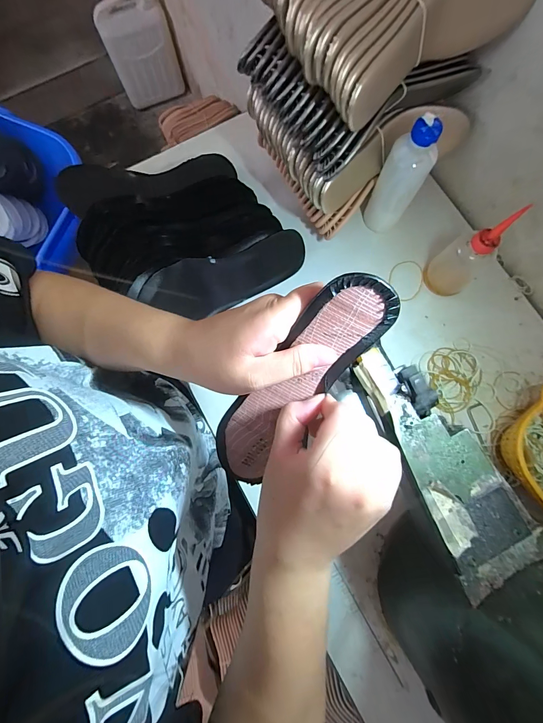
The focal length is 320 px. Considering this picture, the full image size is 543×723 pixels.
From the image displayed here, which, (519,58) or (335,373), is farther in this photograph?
(519,58)

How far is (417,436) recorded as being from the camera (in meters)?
0.291

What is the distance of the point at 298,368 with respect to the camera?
22.9cm

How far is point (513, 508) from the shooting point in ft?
0.905

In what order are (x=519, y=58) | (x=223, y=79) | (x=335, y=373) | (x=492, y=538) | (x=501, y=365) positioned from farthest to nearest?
(x=223, y=79), (x=501, y=365), (x=519, y=58), (x=492, y=538), (x=335, y=373)

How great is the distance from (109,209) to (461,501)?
525mm

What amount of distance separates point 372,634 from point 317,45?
66.1 cm

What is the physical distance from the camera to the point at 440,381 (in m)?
0.474

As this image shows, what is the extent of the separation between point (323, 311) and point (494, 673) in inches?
10.96

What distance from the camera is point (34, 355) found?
0.262 meters

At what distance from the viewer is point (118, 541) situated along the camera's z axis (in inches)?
8.15

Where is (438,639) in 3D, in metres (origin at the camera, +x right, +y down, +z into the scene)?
(0.156, 0.260, 0.302)

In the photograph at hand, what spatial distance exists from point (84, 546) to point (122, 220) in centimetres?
39.8

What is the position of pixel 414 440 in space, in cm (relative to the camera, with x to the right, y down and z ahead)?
(12.9, 7.1, 29.0)

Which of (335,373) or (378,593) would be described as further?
(378,593)

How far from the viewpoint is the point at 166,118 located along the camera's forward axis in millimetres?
1245

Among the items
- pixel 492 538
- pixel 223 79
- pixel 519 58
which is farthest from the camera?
pixel 223 79

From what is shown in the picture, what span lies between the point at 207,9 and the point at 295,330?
1353mm

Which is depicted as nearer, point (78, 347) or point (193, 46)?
point (78, 347)

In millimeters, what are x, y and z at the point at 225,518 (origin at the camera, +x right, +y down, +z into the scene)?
(-61, 205, 421)

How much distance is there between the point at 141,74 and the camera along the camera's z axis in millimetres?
1393

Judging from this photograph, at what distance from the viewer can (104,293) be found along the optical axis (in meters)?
0.309

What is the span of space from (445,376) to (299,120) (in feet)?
1.264
